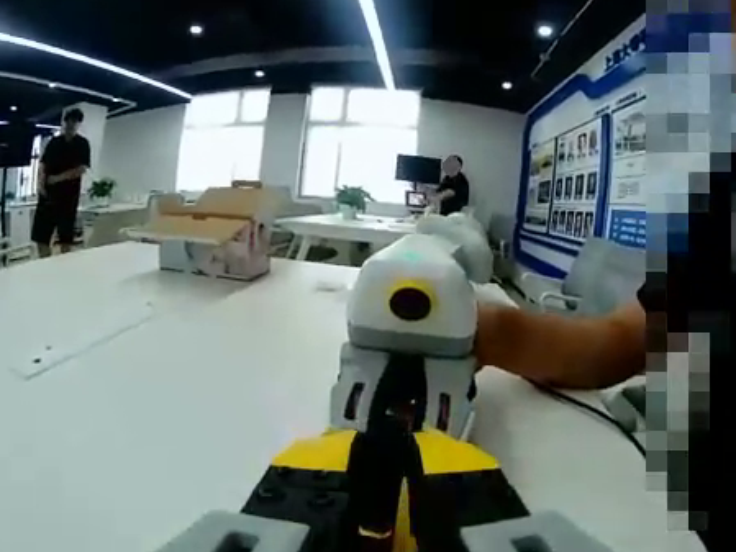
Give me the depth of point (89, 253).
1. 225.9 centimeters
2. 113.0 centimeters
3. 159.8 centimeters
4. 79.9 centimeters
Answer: 4
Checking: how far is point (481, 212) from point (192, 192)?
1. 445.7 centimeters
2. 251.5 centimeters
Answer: 1
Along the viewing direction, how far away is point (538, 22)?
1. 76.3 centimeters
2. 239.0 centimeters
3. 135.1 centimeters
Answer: 2
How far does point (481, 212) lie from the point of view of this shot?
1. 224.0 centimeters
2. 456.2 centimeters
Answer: 2
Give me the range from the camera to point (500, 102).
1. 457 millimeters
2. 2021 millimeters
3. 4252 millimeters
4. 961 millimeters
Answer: 3
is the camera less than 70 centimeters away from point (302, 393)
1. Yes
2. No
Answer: 1
